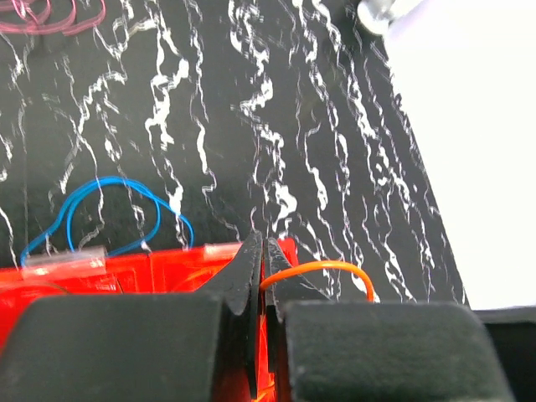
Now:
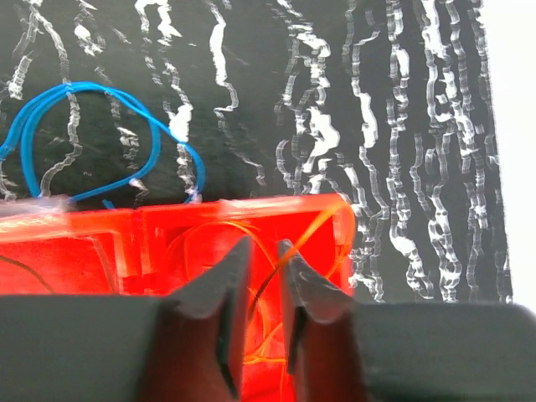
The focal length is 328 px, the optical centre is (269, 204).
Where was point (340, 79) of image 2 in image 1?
[295, 160]
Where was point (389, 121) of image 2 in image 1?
[339, 188]
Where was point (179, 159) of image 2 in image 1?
[177, 227]
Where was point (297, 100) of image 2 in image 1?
[263, 179]
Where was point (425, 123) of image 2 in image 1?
[368, 187]
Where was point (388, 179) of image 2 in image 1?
[344, 232]
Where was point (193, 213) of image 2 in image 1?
[186, 255]
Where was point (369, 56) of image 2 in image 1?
[317, 142]
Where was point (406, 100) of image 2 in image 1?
[348, 171]
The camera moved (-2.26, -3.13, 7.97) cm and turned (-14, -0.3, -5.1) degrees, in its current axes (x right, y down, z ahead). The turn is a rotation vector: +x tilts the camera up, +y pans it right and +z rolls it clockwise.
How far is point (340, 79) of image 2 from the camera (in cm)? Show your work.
Match in image 1: (295, 160)
Lens distortion: small
Without the rotation = (295, 160) rotated by (14, 0.3, 5.1) degrees = (306, 77)
Disparity in x = 306 - 340 = -34 px
Pixels from centre = 306 - 269 = 37 px
Depth = (focal length * move right - pixels from centre * move ahead) / disparity = (328 * (-2.26) - 37 * 7.97) / (-34) = (-741.28 - 294.89) / (-34) = -1036.17 / (-34) = 30.5 cm
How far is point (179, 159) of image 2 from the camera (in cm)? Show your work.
Match in image 1: (177, 227)
Lens distortion: small
Without the rotation = (177, 227) rotated by (14, 0.3, 5.1) degrees = (179, 138)
Disparity in y = 138 - 159 = -21 px
Pixels from centre = 138 - 204 = -66 px
Depth = (focal length * move down - pixels from centre * move ahead) / disparity = (328 * (-3.13) - (-66) * 7.97) / (-21) = (-1026.64 - (-526.02)) / (-21) = -500.62 / (-21) = 23.8 cm
